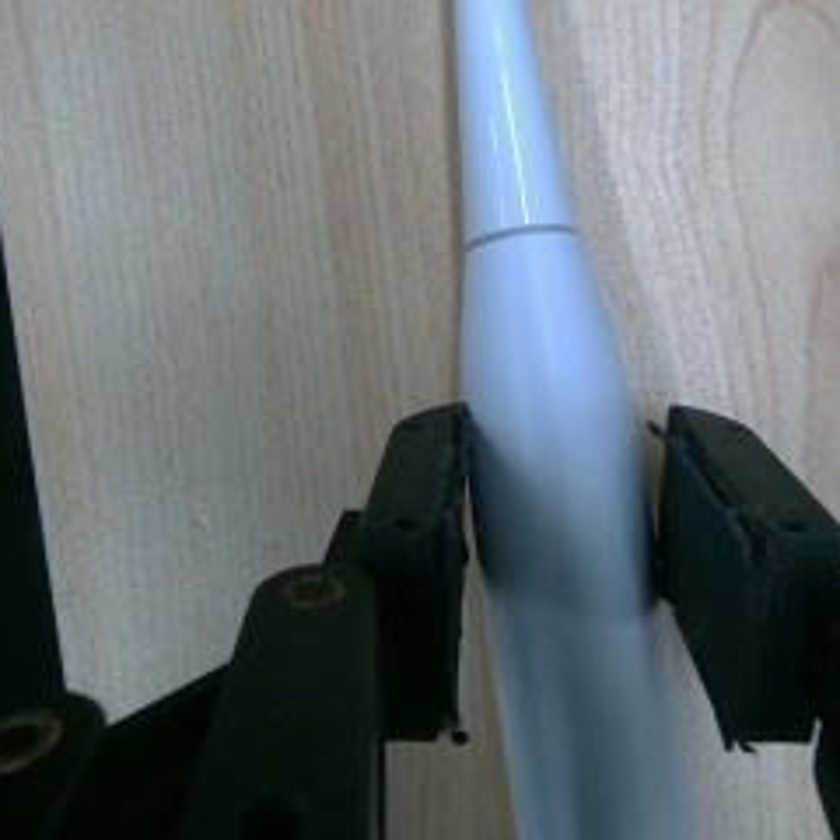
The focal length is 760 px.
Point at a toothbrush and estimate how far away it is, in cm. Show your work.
Position in the image: (589, 729)
Edge pixels: (476, 433), (632, 411)
Apparent size = sqrt((632 - 476)^2 + (433 - 411)^2) = 158 px
Actual size ≈ 1.9 cm
Depth = focal length * actual size / apparent size = 760 * 1.9 / 158 = 9.1 cm
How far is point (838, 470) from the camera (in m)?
0.117
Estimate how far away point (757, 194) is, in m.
0.117
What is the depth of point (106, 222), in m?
0.120
